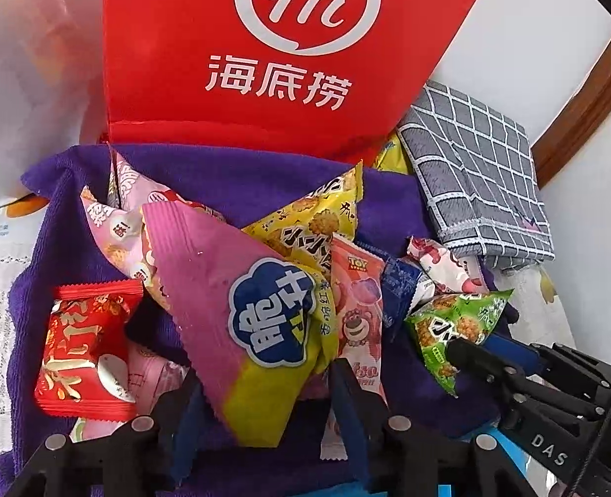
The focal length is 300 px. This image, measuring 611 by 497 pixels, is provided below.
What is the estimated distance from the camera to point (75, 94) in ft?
0.487

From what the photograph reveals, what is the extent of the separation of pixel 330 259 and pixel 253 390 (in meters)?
0.091

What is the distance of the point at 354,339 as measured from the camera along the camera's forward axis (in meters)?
0.144

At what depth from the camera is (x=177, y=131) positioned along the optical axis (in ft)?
0.616

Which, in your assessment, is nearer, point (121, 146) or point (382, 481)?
point (382, 481)

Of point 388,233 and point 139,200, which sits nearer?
point 139,200

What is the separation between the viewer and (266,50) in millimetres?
156

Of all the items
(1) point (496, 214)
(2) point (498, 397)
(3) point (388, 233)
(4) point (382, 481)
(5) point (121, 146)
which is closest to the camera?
(4) point (382, 481)

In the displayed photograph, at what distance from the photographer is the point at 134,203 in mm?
120

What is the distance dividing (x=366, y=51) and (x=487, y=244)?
18.4cm

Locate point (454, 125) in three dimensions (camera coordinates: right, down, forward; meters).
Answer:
(0.187, -0.156, 0.325)

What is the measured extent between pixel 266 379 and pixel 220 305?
0.098 feet

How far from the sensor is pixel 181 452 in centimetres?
6.3

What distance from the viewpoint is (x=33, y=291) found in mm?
101

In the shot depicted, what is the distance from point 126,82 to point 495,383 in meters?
0.273

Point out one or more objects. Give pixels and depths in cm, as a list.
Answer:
- pink-and-yellow packet (228, 300): 9.8 cm
- purple towel (228, 177): 20.8 cm
- red bag (277, 43): 15.4 cm

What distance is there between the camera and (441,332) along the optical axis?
0.585 feet

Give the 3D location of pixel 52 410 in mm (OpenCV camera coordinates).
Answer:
(-106, 65, 81)
